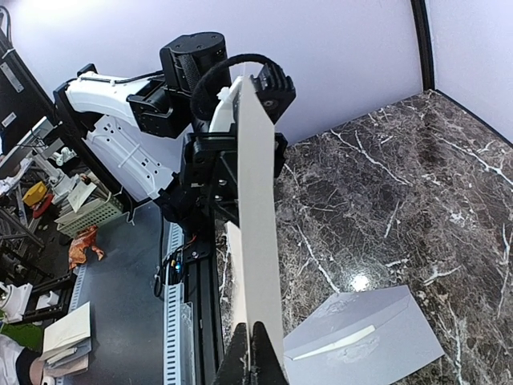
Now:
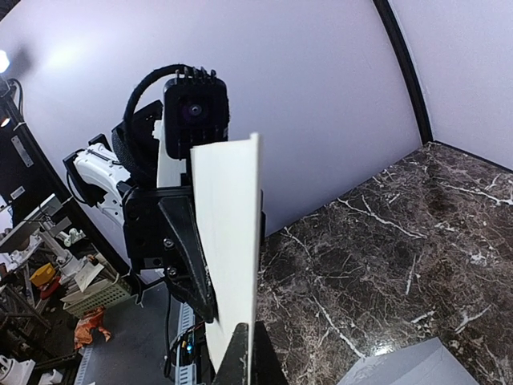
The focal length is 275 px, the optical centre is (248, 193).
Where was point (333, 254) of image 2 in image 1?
[320, 186]
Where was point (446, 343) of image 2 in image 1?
[414, 292]
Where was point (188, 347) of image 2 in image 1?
[177, 266]
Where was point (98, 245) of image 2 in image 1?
[91, 165]
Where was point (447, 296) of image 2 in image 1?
[422, 247]
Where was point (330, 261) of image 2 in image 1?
[317, 193]
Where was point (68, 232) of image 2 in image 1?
[60, 151]
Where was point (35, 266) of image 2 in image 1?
[27, 185]
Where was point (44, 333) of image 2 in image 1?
[37, 252]
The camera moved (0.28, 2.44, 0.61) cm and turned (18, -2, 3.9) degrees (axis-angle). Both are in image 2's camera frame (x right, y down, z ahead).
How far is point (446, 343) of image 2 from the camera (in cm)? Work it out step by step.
In image 1: (414, 292)
Lens distortion: too large to triangulate
Depth by eye ≈ 27.1 cm
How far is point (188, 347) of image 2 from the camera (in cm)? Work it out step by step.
In image 1: (177, 266)
Lens distortion: too large to triangulate
Depth by eye ≈ 49.9 cm
